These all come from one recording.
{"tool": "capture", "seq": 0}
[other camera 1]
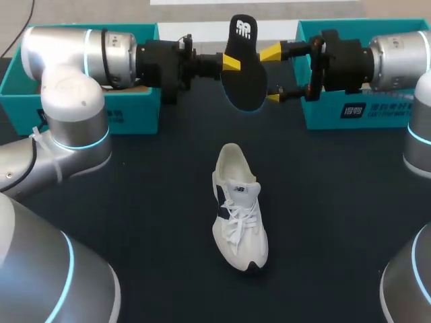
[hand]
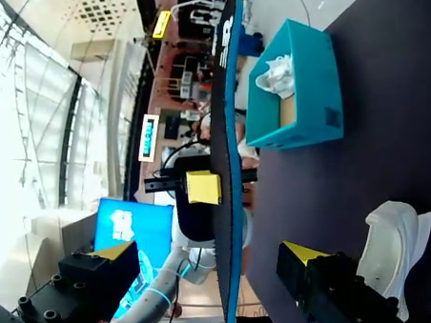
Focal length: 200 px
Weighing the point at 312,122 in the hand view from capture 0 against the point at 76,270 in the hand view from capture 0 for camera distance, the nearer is the point at 76,270 in the hand view from capture 0.
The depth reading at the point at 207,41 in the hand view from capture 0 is 565.3 cm.
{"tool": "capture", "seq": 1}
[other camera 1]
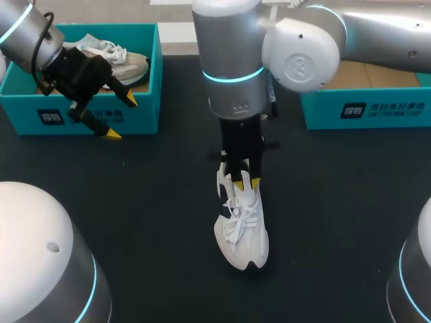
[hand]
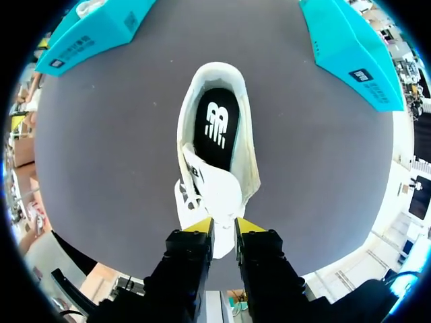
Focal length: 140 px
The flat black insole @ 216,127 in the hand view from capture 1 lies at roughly 18.3 cm from the camera.
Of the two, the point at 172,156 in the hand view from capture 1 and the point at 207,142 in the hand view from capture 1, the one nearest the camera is the point at 207,142 in the hand view from capture 1.
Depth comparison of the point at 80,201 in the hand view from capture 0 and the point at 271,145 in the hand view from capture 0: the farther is the point at 80,201 in the hand view from capture 0.
